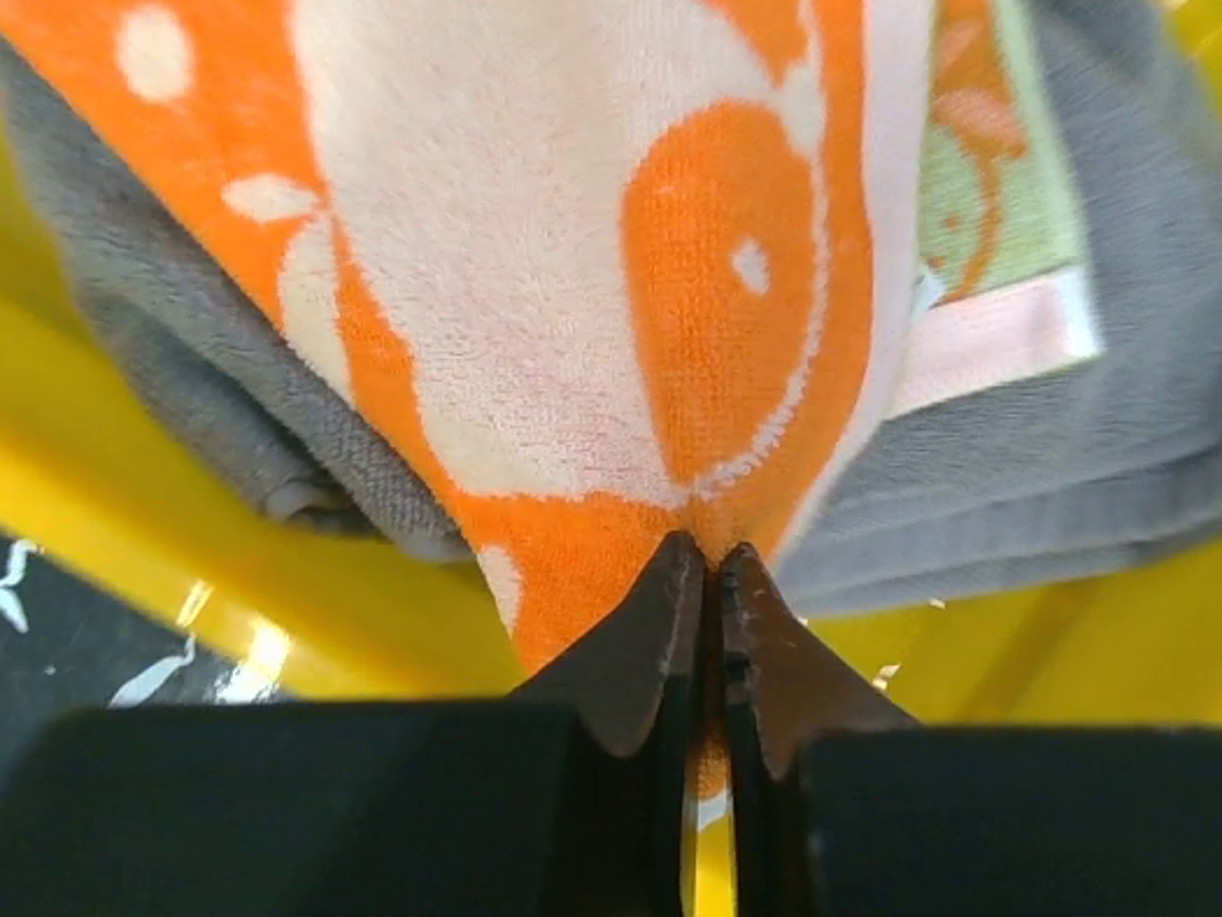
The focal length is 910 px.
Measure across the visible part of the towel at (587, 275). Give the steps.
True size ≈ 19.8 cm
Opposite edges: (70, 275), (1078, 275)
Apparent size = 1078 - 70 = 1008 px
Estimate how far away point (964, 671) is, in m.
0.23
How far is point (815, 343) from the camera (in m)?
0.16
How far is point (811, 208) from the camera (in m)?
0.16
